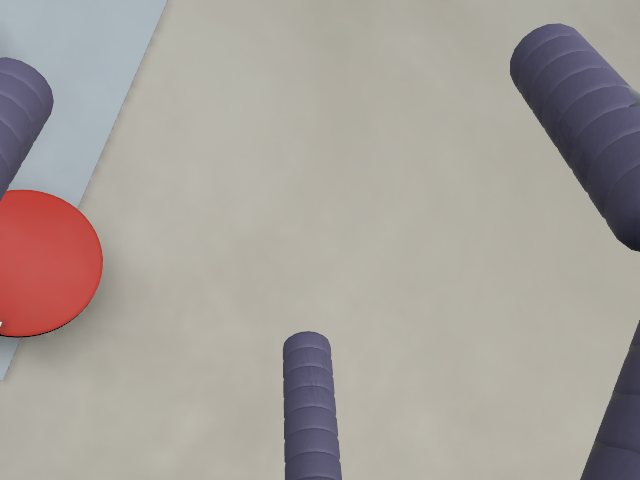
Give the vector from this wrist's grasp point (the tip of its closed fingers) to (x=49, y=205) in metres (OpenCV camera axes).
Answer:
(-0.201, -0.015, 0.312)

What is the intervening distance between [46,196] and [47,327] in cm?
10.0

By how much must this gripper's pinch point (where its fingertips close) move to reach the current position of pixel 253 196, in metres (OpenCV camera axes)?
(-0.064, -0.035, 0.481)

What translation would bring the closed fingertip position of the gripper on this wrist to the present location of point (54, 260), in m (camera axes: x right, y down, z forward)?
(-0.196, 0.027, 0.308)

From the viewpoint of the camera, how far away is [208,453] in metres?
0.55

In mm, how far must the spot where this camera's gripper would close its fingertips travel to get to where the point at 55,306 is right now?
365

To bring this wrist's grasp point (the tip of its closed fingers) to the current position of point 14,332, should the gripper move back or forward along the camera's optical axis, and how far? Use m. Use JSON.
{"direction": "forward", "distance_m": 0.289}

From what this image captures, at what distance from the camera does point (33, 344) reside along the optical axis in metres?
0.49

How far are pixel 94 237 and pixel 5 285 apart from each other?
7.1 cm

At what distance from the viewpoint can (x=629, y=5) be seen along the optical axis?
99.4 centimetres

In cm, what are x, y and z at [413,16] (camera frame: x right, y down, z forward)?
(12.3, -29.3, 75.5)

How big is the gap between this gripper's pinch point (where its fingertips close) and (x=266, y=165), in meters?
0.50

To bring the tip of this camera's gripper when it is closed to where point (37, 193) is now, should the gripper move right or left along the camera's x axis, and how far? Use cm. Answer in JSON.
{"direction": "left", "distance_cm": 20.9}

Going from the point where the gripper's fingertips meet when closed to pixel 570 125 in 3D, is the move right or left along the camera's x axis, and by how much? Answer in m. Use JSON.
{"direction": "right", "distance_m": 0.044}

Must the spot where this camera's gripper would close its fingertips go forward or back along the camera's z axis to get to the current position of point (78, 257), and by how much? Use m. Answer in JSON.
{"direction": "forward", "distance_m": 0.317}

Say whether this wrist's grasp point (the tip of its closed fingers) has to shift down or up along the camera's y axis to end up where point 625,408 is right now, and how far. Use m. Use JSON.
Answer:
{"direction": "down", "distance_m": 0.029}

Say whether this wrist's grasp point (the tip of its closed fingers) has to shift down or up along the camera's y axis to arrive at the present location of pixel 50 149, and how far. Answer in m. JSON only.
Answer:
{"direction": "up", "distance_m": 0.070}

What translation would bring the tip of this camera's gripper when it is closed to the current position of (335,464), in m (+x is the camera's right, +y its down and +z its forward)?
(0.010, 0.066, 0.010)

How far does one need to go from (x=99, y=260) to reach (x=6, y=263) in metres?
0.06

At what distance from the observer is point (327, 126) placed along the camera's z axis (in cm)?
66.7
